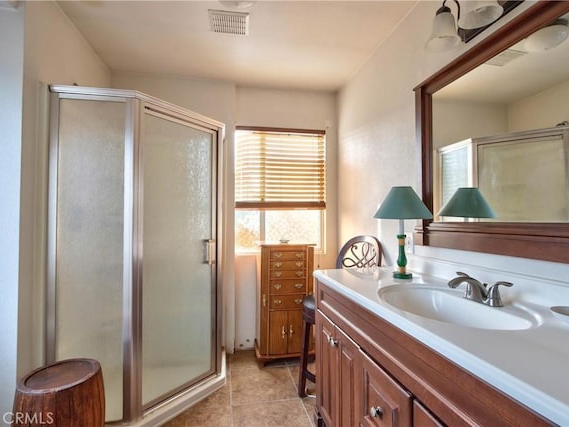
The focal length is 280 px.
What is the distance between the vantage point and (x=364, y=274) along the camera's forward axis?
5.08ft

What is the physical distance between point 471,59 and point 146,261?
2063 millimetres

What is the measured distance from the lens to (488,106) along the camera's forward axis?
1.21 meters

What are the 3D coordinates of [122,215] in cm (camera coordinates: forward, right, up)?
(170, -96, -1)

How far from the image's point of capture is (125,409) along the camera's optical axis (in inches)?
64.8

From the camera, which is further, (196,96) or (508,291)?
(196,96)

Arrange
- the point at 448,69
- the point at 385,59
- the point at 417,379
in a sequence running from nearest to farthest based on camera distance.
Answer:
1. the point at 417,379
2. the point at 448,69
3. the point at 385,59

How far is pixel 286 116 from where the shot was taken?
9.39ft

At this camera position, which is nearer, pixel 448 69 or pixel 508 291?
pixel 508 291

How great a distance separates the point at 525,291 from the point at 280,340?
6.10ft

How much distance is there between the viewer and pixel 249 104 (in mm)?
2809

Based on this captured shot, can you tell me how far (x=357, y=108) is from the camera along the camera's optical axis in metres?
2.44

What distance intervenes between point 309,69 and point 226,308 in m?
2.30

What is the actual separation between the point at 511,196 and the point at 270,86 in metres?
2.33

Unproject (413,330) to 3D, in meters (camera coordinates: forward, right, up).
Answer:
(0.81, 0.38, -0.34)

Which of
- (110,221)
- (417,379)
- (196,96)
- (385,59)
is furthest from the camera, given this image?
(196,96)

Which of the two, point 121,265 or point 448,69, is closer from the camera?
point 448,69

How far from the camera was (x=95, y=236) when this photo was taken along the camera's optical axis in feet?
5.51

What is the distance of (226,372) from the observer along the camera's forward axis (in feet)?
7.66

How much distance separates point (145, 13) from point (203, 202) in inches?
49.7

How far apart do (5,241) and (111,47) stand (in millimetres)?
1604

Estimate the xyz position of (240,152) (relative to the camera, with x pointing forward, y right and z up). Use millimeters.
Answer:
(2802, -431, 605)

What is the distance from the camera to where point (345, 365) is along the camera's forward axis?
126 centimetres
